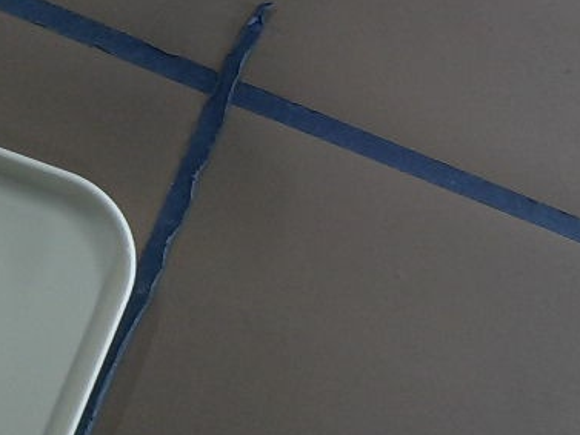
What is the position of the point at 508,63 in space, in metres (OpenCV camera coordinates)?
(0.094, -0.067, 0.301)

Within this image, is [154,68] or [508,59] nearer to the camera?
[154,68]

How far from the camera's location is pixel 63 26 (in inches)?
10.95

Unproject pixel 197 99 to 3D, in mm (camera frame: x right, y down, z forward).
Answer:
(-35, -46, 282)

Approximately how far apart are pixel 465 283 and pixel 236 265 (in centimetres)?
9.3

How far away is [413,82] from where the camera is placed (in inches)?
11.60

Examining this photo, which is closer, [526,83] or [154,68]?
[154,68]

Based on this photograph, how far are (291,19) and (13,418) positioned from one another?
0.181 metres

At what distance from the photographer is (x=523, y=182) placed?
297mm

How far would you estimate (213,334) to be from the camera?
27.4cm

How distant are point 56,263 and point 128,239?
27 mm

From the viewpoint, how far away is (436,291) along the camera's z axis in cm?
28.7

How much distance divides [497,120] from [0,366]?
0.213m

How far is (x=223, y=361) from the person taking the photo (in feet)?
0.896

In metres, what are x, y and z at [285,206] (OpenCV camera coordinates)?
(-0.002, -0.004, 0.282)

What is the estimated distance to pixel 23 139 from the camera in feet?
0.893

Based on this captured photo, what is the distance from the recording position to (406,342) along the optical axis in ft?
0.929

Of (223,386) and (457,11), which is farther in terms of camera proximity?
(457,11)

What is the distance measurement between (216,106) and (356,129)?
2.21 inches

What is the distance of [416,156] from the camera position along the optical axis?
292 mm

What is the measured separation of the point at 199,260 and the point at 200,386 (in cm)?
4.7
